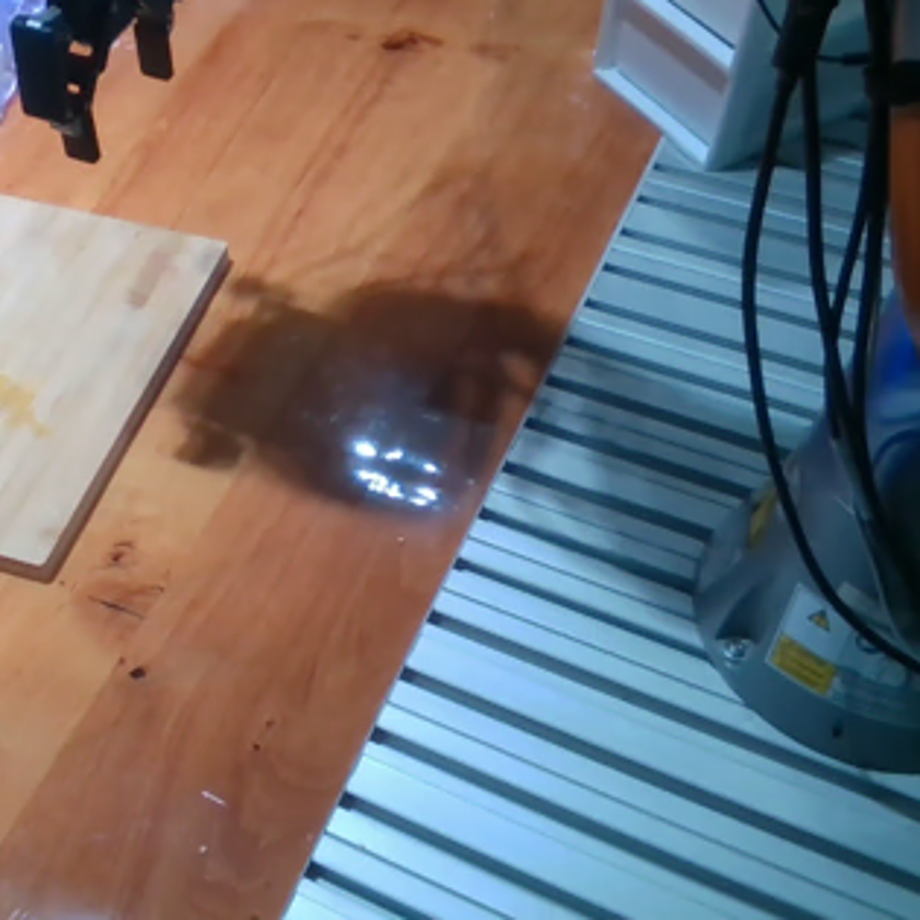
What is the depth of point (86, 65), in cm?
76.5
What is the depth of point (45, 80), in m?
0.743
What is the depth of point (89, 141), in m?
0.796
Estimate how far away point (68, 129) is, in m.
0.788
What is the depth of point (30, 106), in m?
0.762
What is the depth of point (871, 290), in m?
0.551
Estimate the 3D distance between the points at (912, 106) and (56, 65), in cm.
43.7
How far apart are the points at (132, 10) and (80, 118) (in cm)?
7.2
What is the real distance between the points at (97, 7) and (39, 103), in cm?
6.3
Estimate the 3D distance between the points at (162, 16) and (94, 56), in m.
0.079
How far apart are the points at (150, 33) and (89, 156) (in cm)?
9.6
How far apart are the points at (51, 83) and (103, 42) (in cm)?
4.4
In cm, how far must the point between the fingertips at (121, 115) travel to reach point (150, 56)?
4.6
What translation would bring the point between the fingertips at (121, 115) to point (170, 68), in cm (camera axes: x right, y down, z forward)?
3.0, -3.3, 1.5
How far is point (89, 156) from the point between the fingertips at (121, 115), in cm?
4.9
